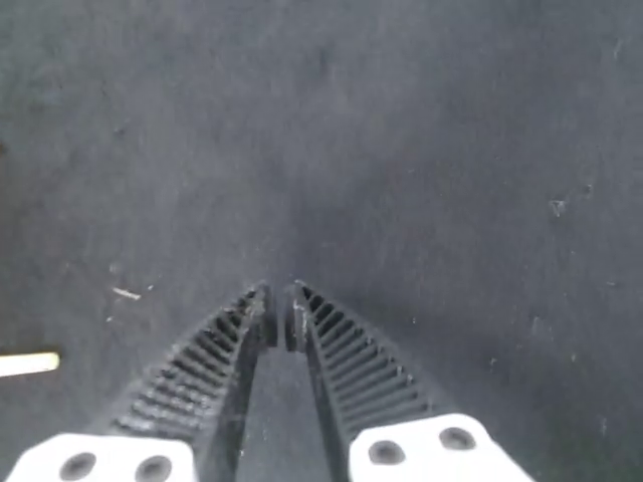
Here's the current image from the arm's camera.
[request] What distance separates the spot at pixel 130,351 from the camera?
[reply] 13.8 cm.
[request] hey which is further back, the spot at pixel 256,408 or the spot at pixel 339,392
[reply] The spot at pixel 256,408.
[request] Where along the depth axis is the spot at pixel 303,274, counting from the camera?
[reply] 13.8 cm.
[request] Any idea how far the spot at pixel 611,130 is from the spot at pixel 256,408?
[reply] 13.6 cm.
[request] How much distance separates the camera from the spot at pixel 611,130?
[reply] 13.9 cm.
